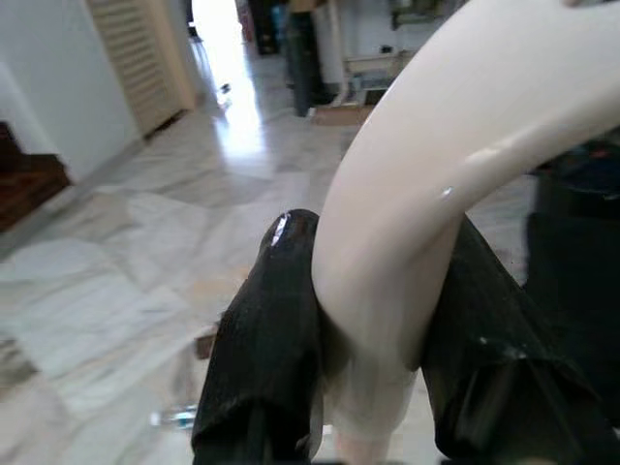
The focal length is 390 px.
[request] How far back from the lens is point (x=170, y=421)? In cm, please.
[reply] 90.5 centimeters
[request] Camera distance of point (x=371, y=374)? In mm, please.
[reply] 72 millimeters
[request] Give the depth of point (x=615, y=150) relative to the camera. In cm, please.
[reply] 105.8 centimeters
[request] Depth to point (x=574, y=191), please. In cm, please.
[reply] 97.7 centimeters
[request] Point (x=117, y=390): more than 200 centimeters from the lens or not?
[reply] no
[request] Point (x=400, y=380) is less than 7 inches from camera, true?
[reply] yes
